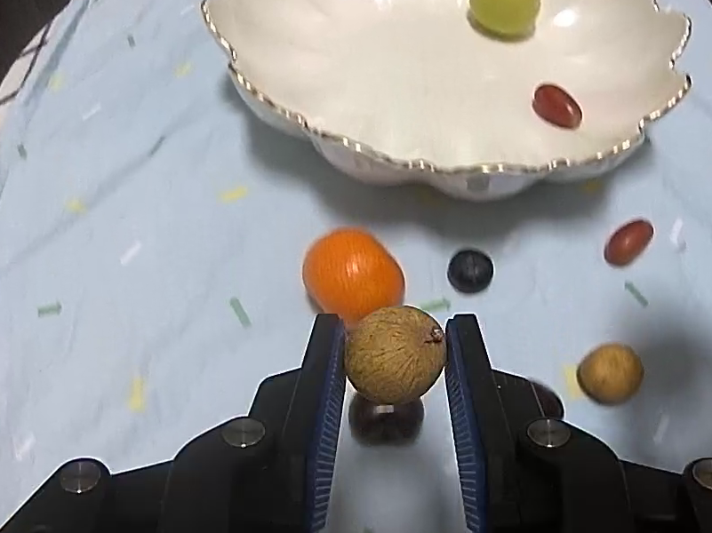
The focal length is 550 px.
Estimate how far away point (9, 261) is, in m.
0.243
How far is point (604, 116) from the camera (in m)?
0.299
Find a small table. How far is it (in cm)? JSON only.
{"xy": [117, 229], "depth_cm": 26.1}
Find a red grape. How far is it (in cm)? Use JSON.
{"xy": [557, 107], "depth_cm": 30.2}
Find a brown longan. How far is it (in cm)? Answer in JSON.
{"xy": [397, 354], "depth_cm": 10.6}
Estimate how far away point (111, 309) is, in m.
0.235
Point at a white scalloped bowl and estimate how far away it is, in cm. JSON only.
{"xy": [313, 51], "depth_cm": 34.0}
